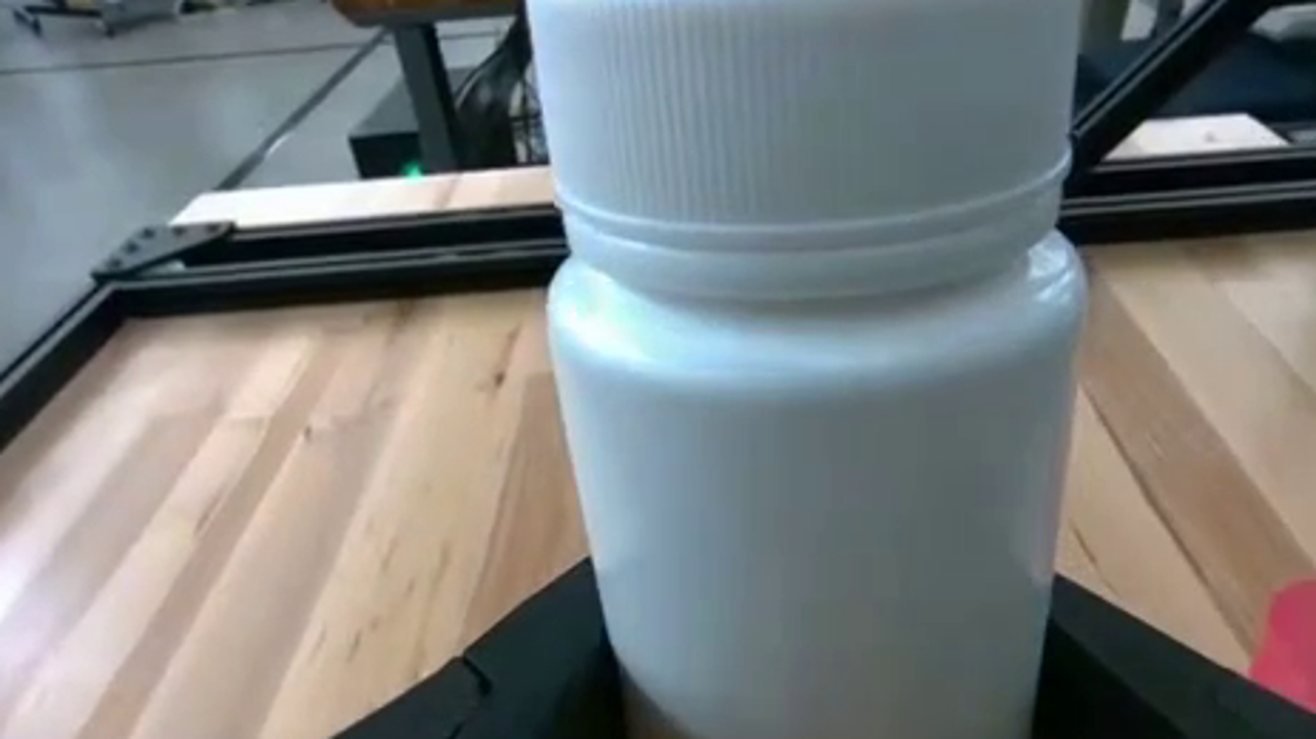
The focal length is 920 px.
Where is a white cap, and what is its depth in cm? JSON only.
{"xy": [808, 92], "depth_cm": 4.7}
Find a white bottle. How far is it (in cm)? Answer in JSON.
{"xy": [814, 305], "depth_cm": 5.3}
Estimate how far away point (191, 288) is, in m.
0.52
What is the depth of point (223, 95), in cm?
384.7
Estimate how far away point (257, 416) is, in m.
0.44
